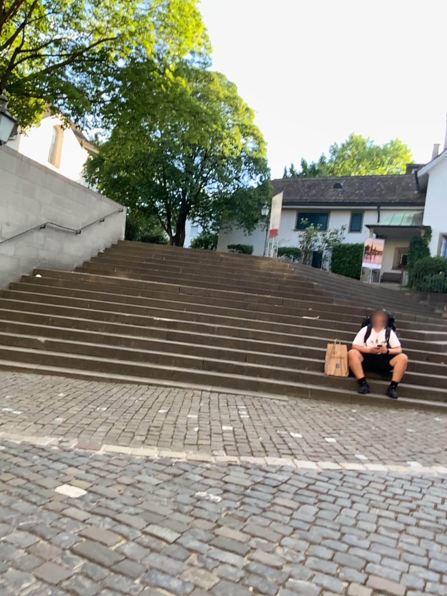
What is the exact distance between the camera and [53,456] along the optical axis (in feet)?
11.5

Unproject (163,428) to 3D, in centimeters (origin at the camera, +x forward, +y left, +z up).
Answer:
(445, 54, -124)

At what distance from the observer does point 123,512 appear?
275 centimetres

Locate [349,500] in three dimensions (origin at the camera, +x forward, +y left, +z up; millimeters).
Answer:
(3229, -831, -1373)

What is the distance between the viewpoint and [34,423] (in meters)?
4.22

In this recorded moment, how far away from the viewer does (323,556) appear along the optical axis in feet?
8.06

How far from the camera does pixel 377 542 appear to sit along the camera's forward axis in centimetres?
267

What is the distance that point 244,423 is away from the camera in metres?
4.84

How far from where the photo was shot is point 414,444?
463cm

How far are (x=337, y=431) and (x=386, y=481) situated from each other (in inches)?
48.6

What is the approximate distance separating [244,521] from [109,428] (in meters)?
1.88

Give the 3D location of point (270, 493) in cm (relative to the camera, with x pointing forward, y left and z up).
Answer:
(323, -31, -133)

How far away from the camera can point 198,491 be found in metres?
3.17

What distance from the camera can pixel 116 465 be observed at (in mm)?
3473
